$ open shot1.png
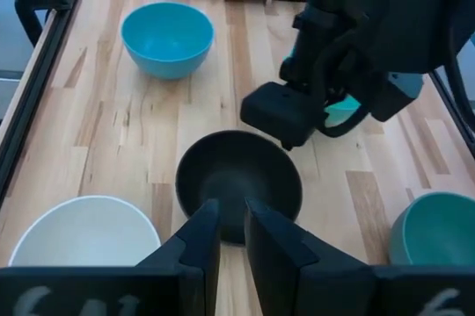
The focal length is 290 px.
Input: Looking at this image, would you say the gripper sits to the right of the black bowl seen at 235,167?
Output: no
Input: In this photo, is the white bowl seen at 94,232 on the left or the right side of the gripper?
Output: left
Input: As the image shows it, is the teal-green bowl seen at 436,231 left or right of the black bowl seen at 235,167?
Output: right
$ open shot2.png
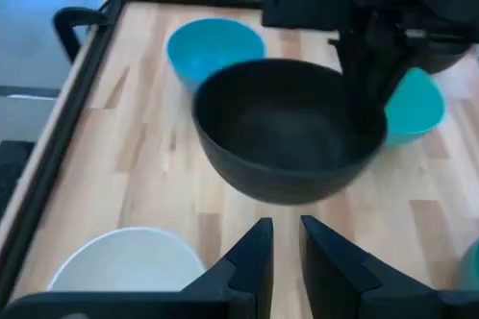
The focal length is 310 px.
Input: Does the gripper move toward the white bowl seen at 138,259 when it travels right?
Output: no
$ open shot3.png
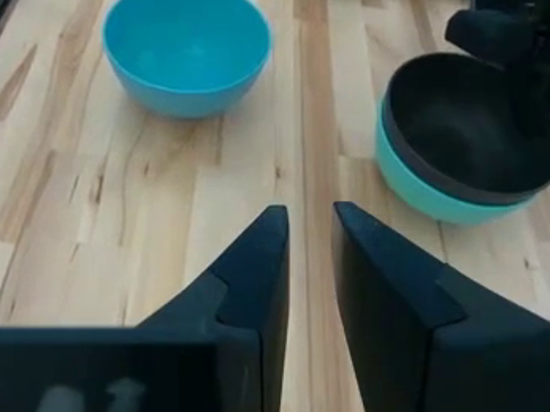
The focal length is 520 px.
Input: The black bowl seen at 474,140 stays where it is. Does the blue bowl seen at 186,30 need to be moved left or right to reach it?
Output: right
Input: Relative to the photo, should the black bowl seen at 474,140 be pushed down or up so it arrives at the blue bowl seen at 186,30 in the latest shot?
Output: up
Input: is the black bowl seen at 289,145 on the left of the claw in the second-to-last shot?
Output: no
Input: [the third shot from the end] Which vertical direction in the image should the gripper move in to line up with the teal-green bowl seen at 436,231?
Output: down
